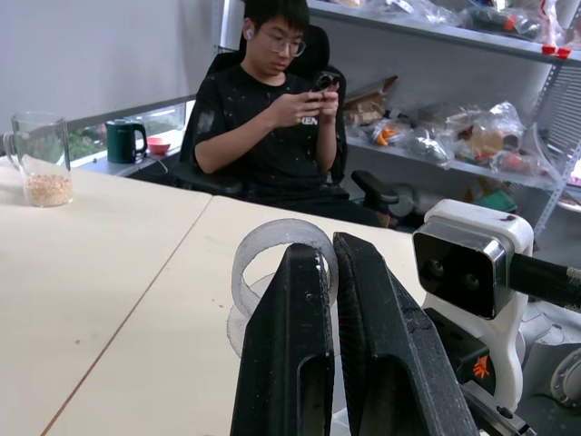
Measure how far the spot at (253, 240) and the spot at (366, 200) are from each other.
1. 0.453 m
2. 1.652 m
3. 1.073 m
4. 0.697 m
3. 1.073 m
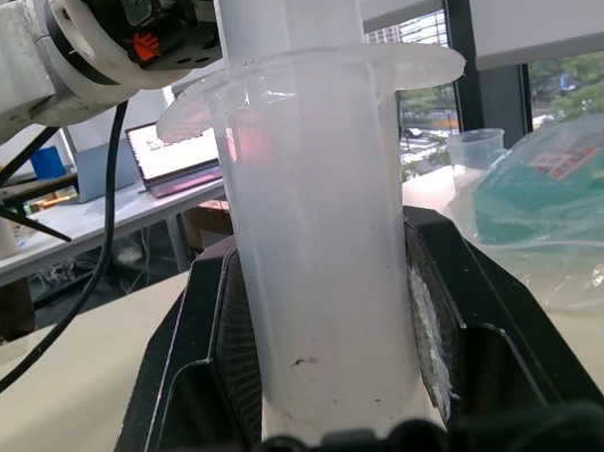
Measure how far the spot at (35, 61) and the spot at (524, 206) are from each other.
1. 0.276 m
2. 0.399 m
2. 0.399 m
